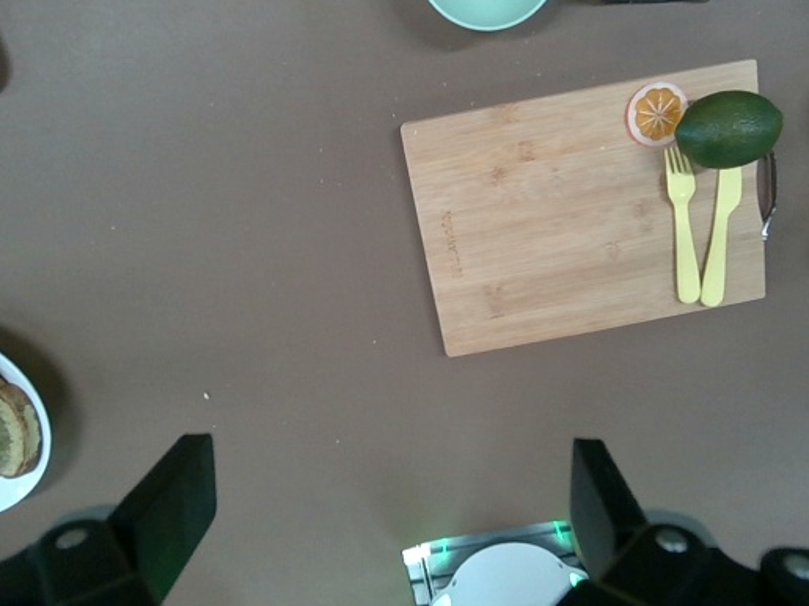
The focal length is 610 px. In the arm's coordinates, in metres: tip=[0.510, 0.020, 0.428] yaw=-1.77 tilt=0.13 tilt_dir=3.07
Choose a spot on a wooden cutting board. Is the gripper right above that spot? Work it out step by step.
Wooden cutting board: pixel (545, 212)
Where the gripper would land: (415, 185)
Error right in the picture ≈ 0.124 m
Error up in the picture ≈ -0.028 m
Picture right, in the arm's axes = (cos(yaw), sin(yaw)) = (cos(-1.77), sin(-1.77)) = (-0.198, -0.980)
Picture up, in the arm's axes = (-sin(yaw), cos(yaw)) = (0.980, -0.198)
Move = error right × picture right + error up × picture up = 0.124 × (-0.198, -0.980) + (-0.028) × (0.980, -0.198) = (-0.052, -0.116) m
New position = tip + move = (0.510, 0.020) + (-0.052, -0.116) = (0.458, -0.096) m
Distance to move = √((-0.052)² + (-0.116)²) = 0.127 m
Lined up (within 0.02 m)? 0.127 ≥ 0.02, so no
